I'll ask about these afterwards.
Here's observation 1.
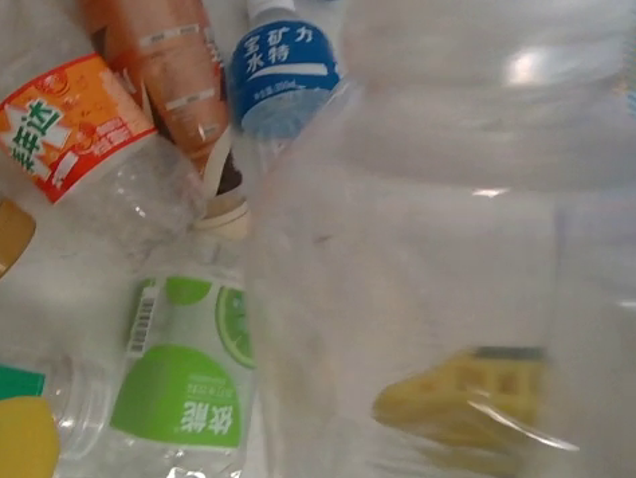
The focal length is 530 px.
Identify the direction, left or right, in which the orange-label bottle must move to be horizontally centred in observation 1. right
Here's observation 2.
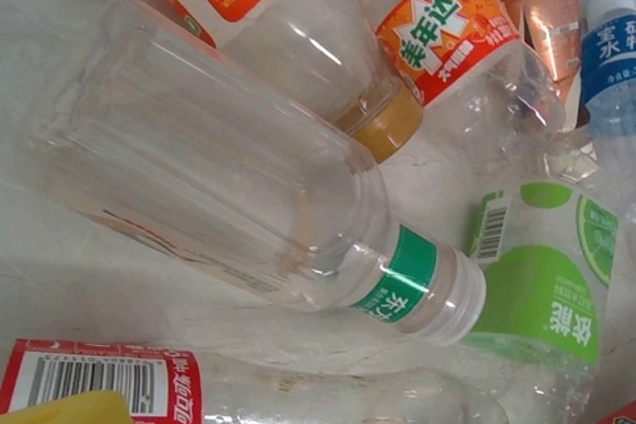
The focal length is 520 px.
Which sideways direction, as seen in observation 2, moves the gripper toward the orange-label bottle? right
